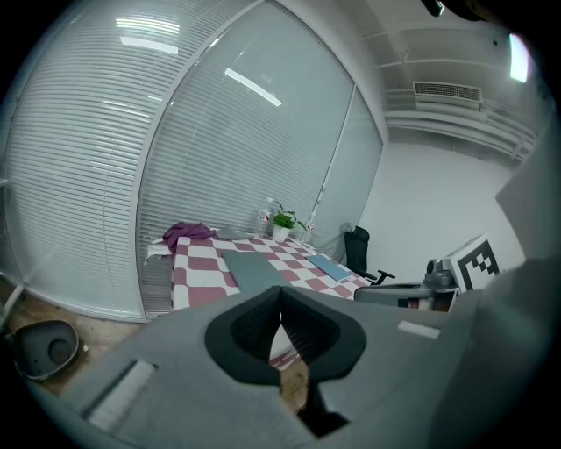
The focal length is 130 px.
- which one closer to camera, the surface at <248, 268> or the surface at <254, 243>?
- the surface at <248, 268>
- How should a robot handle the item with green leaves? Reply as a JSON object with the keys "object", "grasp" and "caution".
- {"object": "potted plant", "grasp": "hold the white pot firmly by its sides", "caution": "keep it upright and avoid crushing the leaves"}
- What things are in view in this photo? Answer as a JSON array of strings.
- ["potted plant", "checked tablecloth", "purple cloth", "grey-green flat rectangular item", "blue flat rectangular item", "black office chair", "window blinds", "black-and-white square marker", "ceiling vent", "gripper"]
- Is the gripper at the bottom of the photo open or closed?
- Closed, or nearly closed
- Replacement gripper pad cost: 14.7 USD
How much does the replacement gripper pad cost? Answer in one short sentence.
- The replacement gripper pad costs 14.7 USD.
